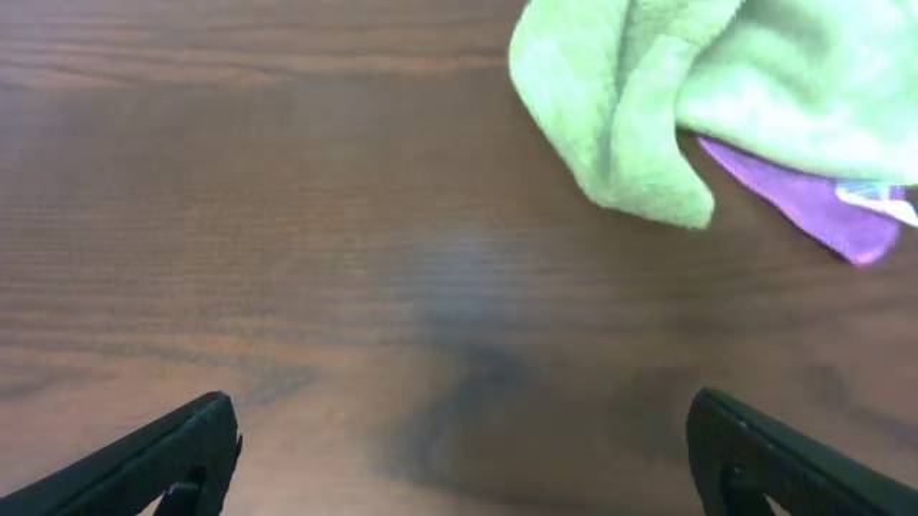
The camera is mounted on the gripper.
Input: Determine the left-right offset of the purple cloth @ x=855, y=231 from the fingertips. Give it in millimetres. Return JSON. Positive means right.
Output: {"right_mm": 183}
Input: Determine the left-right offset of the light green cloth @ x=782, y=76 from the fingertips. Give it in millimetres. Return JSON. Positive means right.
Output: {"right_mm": 156}
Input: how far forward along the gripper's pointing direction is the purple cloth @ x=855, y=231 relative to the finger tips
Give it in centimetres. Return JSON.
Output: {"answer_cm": 12.6}
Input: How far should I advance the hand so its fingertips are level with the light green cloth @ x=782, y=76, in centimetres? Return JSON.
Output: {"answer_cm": 16.7}
